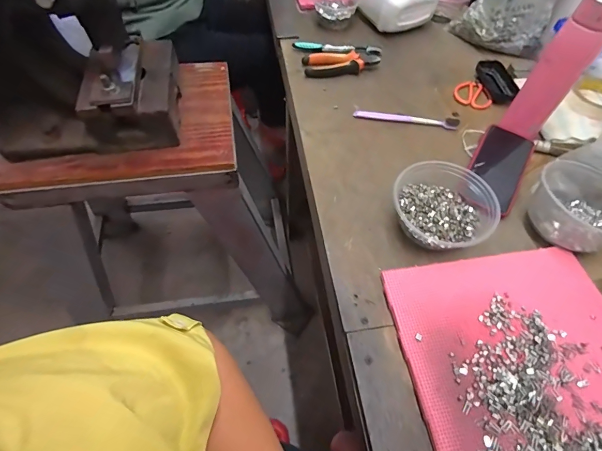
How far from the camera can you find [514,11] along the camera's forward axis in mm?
674

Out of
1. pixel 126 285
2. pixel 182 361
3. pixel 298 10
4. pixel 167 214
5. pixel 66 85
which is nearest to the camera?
pixel 182 361

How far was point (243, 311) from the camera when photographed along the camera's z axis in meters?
1.111

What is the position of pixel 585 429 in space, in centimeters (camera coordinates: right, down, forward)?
(29.0, 20.8, 34.0)

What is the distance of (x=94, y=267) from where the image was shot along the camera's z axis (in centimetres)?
79.9

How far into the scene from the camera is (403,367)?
38.3 centimetres

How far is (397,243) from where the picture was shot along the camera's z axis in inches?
18.60

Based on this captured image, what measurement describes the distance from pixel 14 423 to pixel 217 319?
97.6cm

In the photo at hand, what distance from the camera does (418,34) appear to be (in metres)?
0.756

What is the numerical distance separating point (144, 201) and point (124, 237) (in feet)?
0.636

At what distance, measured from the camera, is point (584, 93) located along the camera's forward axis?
2.030 ft

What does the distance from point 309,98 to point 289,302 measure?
679 mm

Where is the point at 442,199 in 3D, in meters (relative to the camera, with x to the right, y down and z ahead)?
(0.201, -0.037, 0.476)

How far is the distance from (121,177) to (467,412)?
605 millimetres

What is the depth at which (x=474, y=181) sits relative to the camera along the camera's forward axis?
44.3cm

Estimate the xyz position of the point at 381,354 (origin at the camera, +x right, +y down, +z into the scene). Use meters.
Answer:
(0.093, 0.149, 0.390)

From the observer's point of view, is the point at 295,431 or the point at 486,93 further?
the point at 295,431

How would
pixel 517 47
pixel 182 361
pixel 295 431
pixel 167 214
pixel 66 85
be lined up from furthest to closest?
pixel 167 214 → pixel 295 431 → pixel 517 47 → pixel 66 85 → pixel 182 361

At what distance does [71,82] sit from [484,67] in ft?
2.524

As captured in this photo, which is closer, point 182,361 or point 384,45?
point 182,361

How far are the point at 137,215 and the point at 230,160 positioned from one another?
0.783 m

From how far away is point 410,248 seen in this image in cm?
46.9

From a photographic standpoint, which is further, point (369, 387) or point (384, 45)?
point (384, 45)
